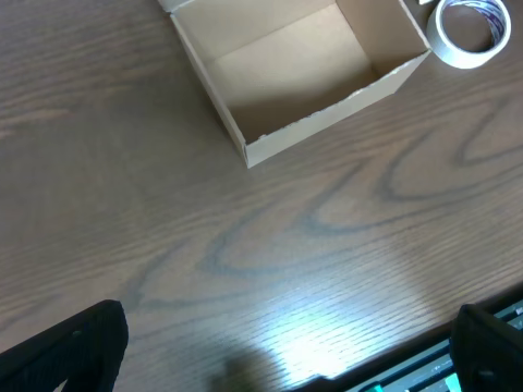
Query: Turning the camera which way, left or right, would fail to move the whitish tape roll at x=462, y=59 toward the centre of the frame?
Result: left
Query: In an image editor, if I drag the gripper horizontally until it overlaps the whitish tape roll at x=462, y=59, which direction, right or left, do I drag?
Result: right
